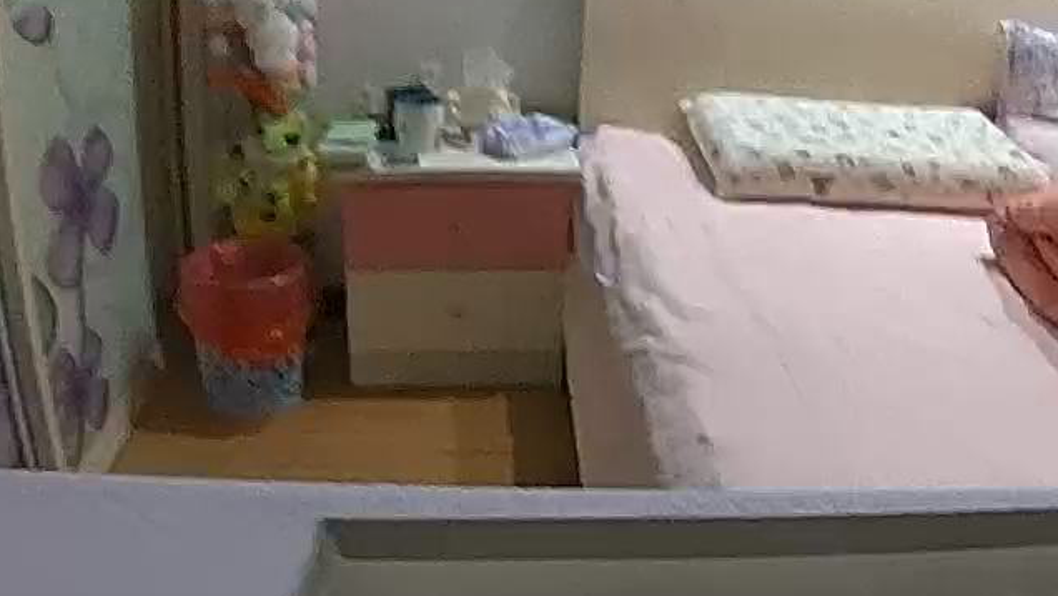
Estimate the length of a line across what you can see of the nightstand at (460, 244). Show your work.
Physical size ≈ 45.8 cm
Endpoints: (459, 152), (462, 385)
Size in pixels = sqrt((462 - 459)^2 + (385 - 152)^2) = 233 px
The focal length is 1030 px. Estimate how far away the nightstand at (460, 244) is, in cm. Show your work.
Depth = focal length * physical size / size in pixels = 1030 * 45.8 / 233 = 202.5 cm
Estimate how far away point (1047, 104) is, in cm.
207.3
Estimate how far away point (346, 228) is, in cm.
185.9
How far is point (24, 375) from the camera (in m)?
1.345
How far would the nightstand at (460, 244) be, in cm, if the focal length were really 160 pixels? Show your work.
Depth = focal length * physical size / size in pixels = 160 * 45.8 / 233 = 31.5 cm
